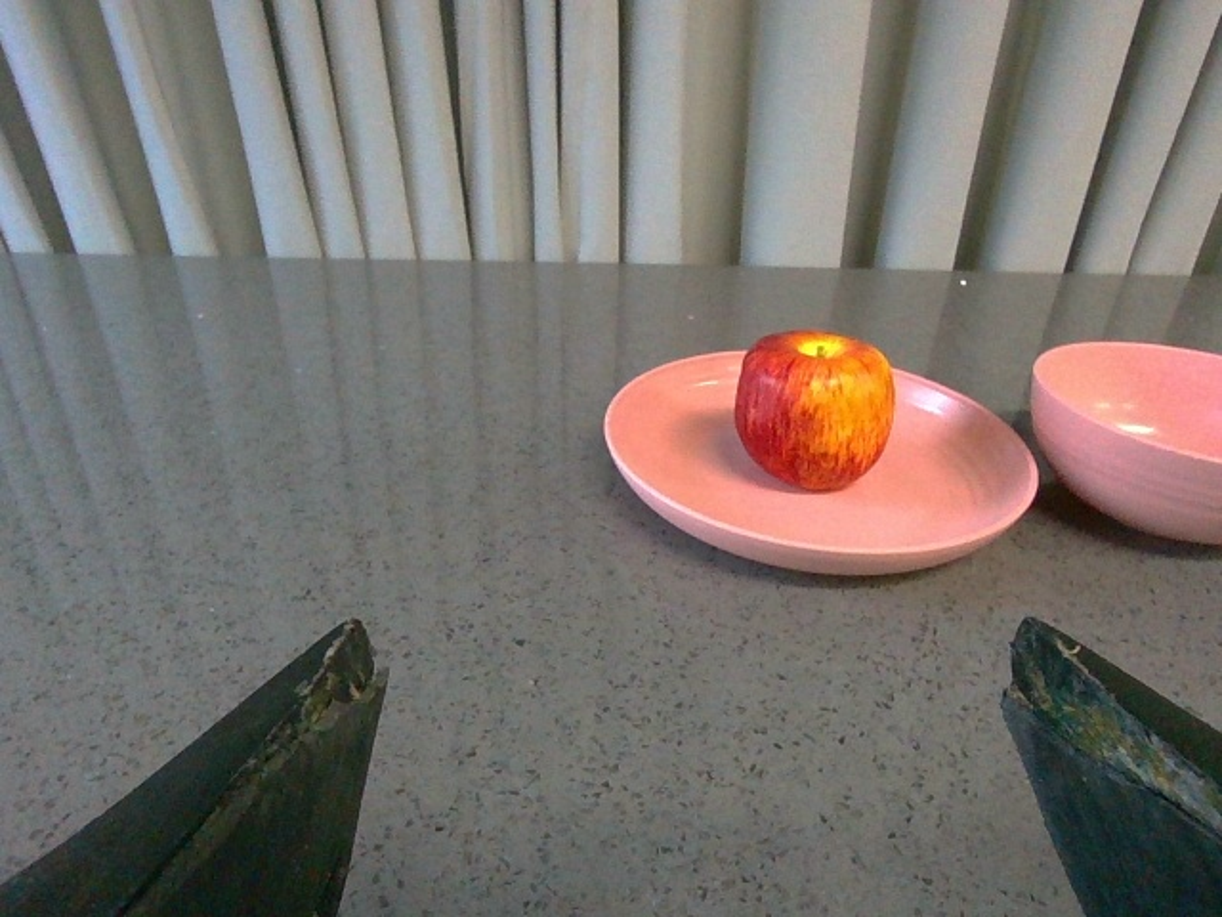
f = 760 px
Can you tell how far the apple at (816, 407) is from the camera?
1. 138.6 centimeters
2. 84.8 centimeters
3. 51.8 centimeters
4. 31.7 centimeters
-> 4
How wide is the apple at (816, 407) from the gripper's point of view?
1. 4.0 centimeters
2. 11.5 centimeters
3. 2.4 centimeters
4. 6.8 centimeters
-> 4
